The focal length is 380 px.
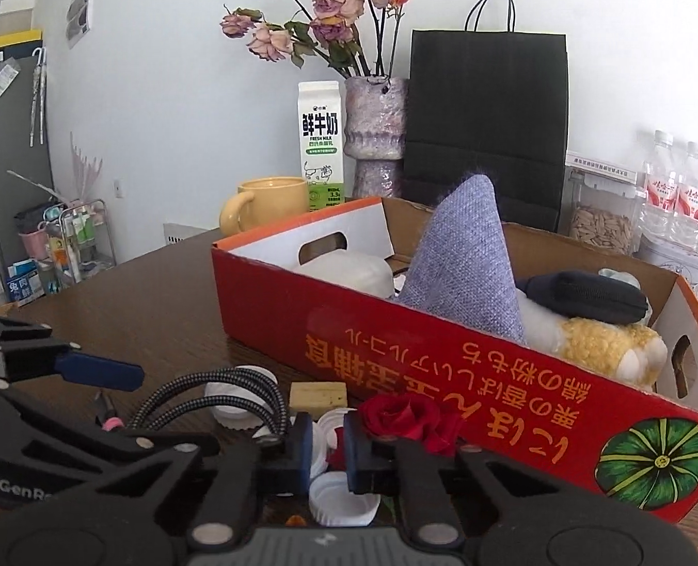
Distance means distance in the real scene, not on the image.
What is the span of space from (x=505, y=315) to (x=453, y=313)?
29 millimetres

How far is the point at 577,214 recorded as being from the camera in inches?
18.32

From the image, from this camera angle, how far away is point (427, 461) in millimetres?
82

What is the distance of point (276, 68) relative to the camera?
2.618 ft

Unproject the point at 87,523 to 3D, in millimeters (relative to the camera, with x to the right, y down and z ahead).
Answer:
(-44, 39, 44)

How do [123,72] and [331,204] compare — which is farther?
[123,72]

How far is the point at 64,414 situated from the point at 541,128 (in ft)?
1.899

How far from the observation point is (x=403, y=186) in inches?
24.42

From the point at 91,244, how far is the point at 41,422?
5.745ft

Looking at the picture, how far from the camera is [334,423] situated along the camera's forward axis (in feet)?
0.596

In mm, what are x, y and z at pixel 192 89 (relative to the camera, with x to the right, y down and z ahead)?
(-450, -592, 974)

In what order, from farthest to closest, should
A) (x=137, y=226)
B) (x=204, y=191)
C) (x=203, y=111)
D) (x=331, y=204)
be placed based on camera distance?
(x=137, y=226), (x=204, y=191), (x=203, y=111), (x=331, y=204)

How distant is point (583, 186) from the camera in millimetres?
446

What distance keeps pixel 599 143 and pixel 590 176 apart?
15.0 centimetres

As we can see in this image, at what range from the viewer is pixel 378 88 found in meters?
0.570

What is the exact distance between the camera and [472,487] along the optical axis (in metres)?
0.070

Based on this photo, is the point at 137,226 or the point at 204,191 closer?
the point at 204,191

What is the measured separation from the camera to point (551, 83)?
16.76 inches

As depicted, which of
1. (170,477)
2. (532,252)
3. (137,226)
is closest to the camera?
(170,477)

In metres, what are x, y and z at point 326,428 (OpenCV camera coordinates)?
(-0.011, 0.072, 0.180)

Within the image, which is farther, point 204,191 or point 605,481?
point 204,191

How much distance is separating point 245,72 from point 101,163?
3.517 ft

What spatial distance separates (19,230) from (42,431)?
2611 millimetres
